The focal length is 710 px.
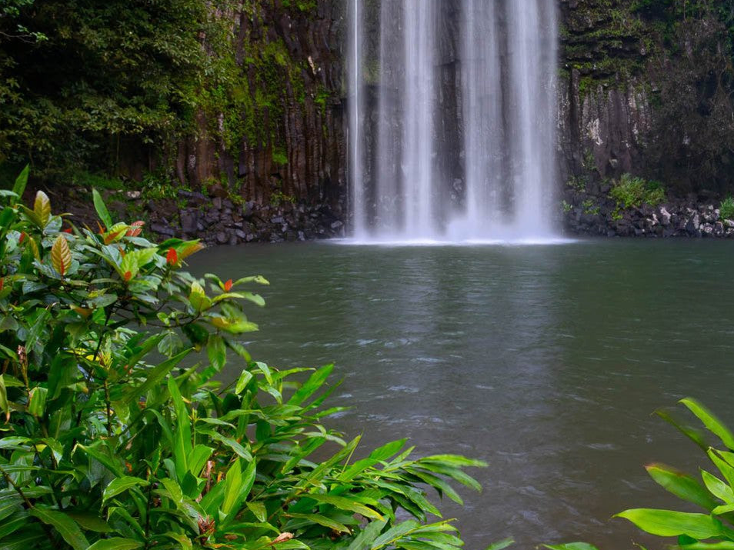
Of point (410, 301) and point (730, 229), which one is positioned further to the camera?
point (730, 229)

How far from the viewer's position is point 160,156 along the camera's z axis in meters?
16.2

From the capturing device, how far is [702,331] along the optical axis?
6.03 meters

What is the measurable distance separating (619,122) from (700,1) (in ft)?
13.9

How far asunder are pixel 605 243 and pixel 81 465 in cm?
1536

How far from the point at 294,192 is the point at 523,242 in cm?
595

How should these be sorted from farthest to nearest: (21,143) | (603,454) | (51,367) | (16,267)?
(21,143), (603,454), (16,267), (51,367)

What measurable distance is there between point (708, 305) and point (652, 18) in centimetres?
1517

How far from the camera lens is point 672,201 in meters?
18.7

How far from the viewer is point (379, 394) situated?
14.5 ft

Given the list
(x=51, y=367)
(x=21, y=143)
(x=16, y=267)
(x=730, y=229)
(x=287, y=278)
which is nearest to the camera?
(x=51, y=367)

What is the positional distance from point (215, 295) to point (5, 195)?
1010 mm

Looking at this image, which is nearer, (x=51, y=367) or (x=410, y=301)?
(x=51, y=367)

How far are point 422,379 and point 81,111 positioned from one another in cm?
1062

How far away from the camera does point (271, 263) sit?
38.8ft

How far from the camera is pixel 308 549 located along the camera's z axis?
4.00 feet

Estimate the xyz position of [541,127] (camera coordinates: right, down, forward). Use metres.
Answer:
(4.82, -4.07, 19.14)

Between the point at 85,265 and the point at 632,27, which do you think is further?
the point at 632,27

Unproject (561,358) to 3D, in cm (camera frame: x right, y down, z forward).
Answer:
(147, 64, 521)

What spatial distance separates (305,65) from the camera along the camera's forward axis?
18634 mm

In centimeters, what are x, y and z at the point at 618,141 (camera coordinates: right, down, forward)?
(703, -375, 1919)

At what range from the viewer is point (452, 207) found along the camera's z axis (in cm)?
1886

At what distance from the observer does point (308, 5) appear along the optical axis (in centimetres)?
1893
